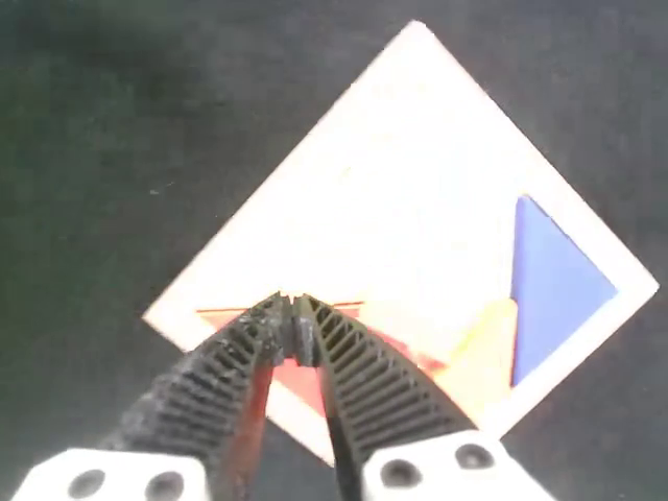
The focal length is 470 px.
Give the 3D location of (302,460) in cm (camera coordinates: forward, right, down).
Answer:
(17.1, -0.9, 7.8)

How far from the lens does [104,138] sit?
0.467 ft

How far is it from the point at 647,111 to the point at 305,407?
0.153 metres

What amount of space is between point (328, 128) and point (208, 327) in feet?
0.246

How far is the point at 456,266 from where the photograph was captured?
0.161 m

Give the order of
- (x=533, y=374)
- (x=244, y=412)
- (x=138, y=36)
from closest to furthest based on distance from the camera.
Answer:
(x=244, y=412) → (x=138, y=36) → (x=533, y=374)

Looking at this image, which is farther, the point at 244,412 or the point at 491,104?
the point at 491,104

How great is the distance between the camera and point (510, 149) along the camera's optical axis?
155 millimetres

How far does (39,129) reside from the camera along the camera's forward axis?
14.0 cm

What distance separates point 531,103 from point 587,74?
0.80 inches

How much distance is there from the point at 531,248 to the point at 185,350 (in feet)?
0.397

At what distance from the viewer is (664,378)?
0.591 feet

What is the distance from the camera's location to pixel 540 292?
166mm

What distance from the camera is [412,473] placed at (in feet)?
0.247

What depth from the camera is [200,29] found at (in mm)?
139

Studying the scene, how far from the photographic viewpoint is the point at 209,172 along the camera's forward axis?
0.484 feet

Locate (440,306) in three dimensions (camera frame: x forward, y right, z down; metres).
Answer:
(0.163, 0.039, 0.022)

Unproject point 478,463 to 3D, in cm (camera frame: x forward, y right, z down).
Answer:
(7.6, 2.4, 3.5)

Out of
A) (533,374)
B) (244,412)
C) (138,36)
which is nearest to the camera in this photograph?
(244,412)

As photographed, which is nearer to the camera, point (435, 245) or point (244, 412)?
point (244, 412)

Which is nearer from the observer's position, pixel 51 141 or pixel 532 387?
pixel 51 141

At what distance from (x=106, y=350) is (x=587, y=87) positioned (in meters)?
0.178

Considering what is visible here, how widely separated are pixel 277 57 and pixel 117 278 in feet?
0.278
